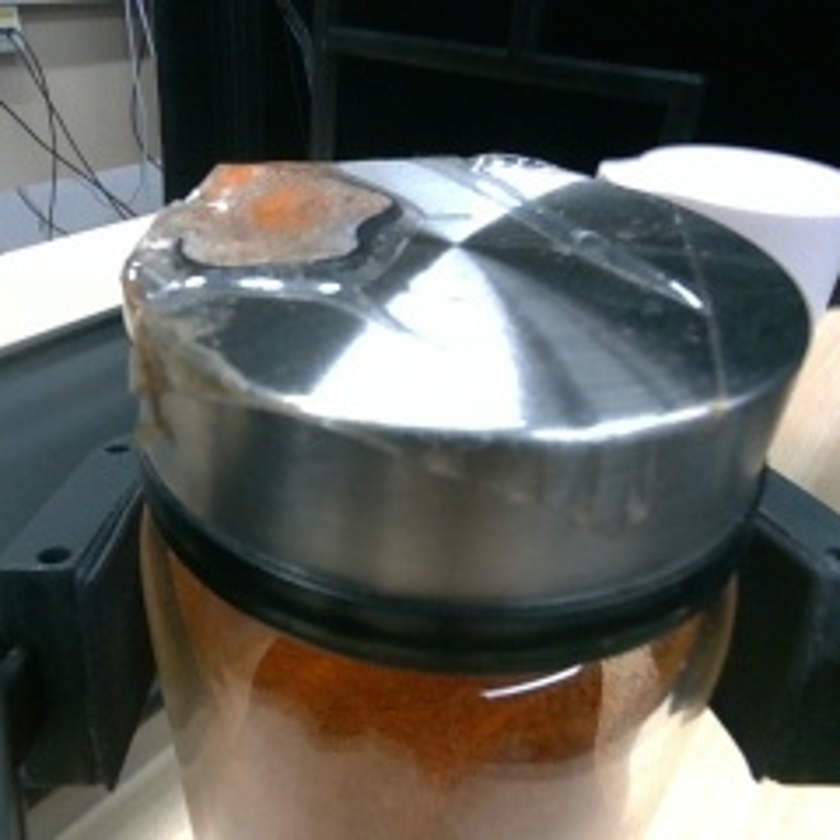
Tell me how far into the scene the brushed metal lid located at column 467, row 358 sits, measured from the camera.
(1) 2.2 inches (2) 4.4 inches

1

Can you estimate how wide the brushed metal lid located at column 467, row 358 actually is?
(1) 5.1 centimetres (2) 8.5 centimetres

1

